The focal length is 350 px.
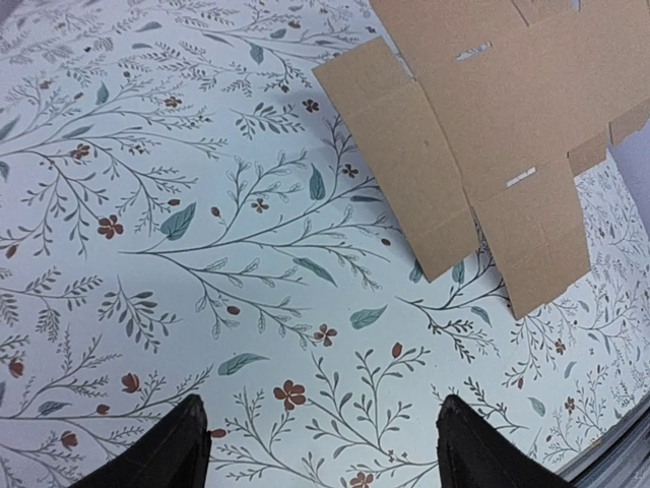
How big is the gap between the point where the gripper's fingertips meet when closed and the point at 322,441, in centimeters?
12.5

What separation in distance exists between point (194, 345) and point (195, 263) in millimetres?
53

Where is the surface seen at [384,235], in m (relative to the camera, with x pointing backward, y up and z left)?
(-0.274, 0.002, -0.050)

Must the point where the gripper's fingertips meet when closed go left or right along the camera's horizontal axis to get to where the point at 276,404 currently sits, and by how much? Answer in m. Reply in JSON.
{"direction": "left", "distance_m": 0.028}

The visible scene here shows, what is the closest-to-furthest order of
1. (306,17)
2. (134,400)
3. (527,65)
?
1. (134,400)
2. (527,65)
3. (306,17)

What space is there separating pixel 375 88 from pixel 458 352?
0.205 meters

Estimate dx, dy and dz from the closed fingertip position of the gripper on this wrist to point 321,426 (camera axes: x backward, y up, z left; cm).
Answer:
(-10.4, -6.6, 0.1)

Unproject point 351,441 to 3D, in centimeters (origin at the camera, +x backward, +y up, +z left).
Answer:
(-19.7, -13.1, -1.9)

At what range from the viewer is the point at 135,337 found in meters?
0.185

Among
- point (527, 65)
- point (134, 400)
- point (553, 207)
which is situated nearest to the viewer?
point (134, 400)

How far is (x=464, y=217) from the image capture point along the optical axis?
246 mm

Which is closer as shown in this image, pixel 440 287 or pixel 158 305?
pixel 158 305

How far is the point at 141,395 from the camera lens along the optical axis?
6.76 inches

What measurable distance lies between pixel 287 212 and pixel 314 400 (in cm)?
13.3

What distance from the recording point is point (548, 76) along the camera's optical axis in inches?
7.65

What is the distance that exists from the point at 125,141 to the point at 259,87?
13.5cm

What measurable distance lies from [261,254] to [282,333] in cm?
5.6

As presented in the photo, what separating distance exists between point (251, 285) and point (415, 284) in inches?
5.00

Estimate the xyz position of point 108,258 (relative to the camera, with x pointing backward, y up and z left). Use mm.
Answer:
(-199, -13, 141)

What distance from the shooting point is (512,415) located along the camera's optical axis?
0.783 feet

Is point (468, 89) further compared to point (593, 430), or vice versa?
point (593, 430)

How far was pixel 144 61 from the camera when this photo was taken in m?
0.278

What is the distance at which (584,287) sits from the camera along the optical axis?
0.341 meters

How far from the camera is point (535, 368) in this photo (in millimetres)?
266

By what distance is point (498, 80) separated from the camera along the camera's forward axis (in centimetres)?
20.3

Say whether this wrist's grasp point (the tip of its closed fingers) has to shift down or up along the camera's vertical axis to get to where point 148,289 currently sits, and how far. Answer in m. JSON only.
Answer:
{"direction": "up", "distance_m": 0.020}
